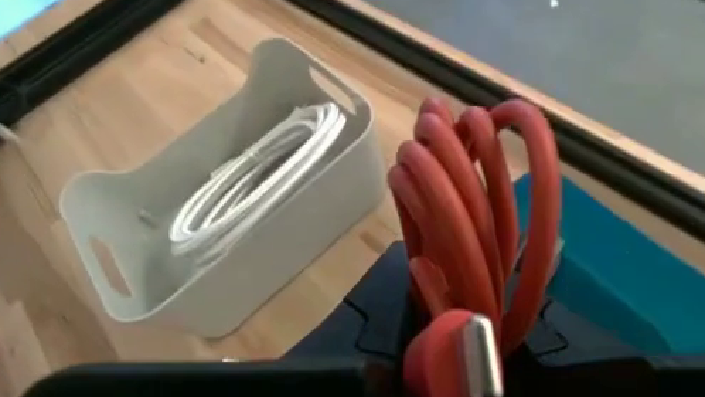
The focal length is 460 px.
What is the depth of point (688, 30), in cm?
148.2
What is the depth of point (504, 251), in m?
0.076
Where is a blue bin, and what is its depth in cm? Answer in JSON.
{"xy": [623, 284], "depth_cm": 26.9}
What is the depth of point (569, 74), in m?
1.491
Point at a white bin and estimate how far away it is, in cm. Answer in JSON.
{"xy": [121, 206], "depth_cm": 34.2}
